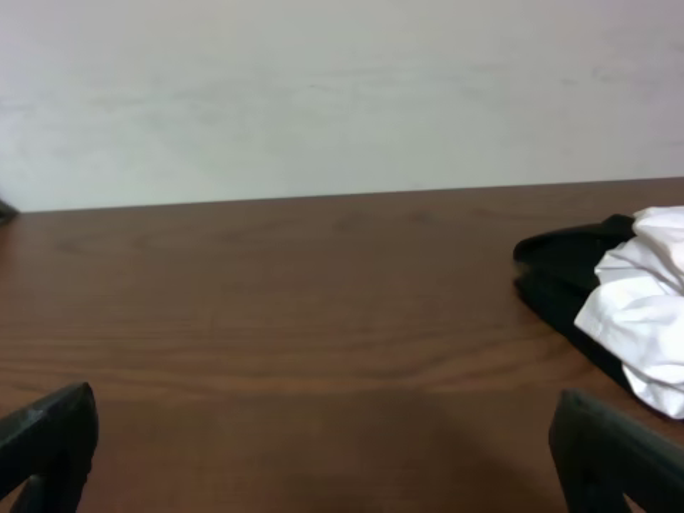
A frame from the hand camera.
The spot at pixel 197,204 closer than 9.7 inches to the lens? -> No.
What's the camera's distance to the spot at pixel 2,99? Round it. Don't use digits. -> Twenty-two inches.
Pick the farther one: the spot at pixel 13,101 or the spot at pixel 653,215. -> The spot at pixel 13,101.
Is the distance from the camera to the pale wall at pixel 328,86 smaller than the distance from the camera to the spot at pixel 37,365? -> No.
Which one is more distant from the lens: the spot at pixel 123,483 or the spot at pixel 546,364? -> The spot at pixel 546,364.
